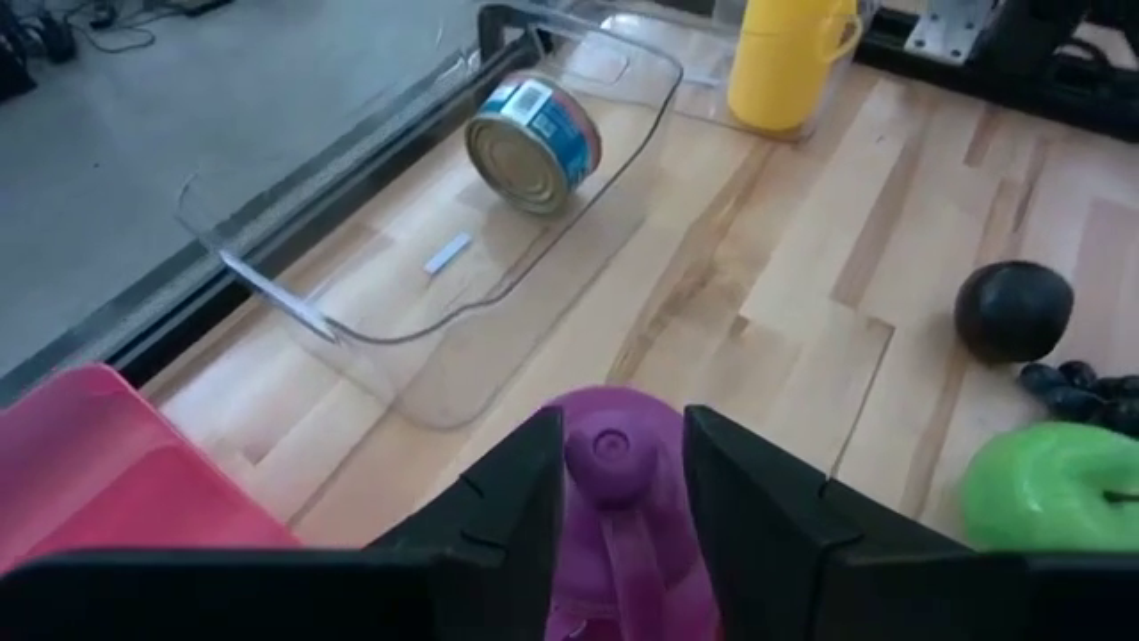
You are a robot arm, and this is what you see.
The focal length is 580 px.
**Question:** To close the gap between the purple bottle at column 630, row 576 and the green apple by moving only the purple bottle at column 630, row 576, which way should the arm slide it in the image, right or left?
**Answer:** right

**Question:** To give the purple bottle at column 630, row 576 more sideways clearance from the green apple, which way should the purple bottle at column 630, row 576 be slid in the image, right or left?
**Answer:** left

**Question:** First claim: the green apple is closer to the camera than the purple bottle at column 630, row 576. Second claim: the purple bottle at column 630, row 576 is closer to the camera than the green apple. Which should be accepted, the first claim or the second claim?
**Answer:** the second claim

